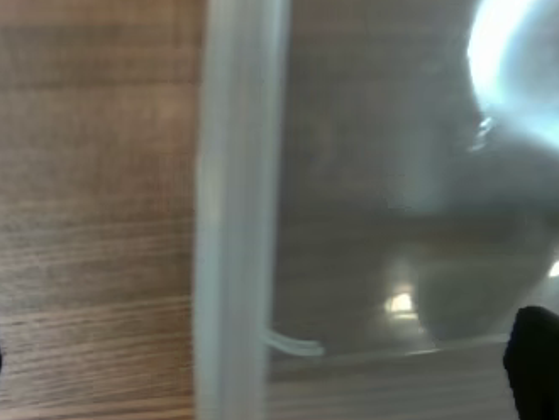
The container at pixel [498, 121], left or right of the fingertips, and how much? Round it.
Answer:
right by 0.08m
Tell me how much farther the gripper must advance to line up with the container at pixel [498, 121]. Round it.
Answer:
about 0.09m
